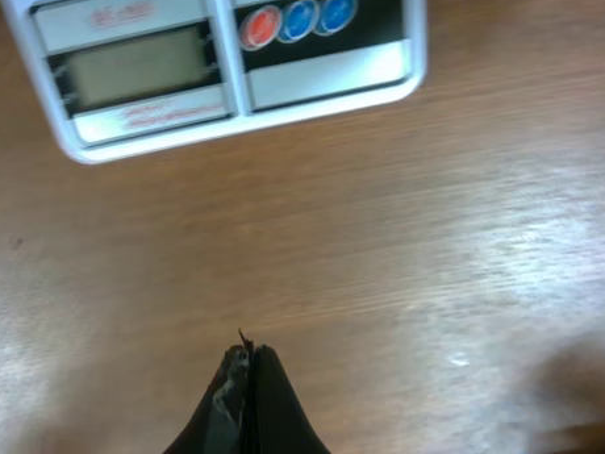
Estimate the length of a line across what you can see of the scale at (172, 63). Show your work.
Actual size ≈ 15.8 cm
Edge pixels: (29, 71), (425, 71)
Apparent size = 425 - 29 = 396 px
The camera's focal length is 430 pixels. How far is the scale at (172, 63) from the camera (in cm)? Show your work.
Distance = focal length × actual size / apparent size = 430 × 15.8 / 396 = 17.2 cm
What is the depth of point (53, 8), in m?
0.157
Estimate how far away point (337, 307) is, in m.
0.226
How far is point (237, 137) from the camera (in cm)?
19.6
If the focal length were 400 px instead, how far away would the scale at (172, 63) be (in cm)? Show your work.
Distance = focal length × actual size / apparent size = 400 × 15.8 / 396 = 16.0 cm
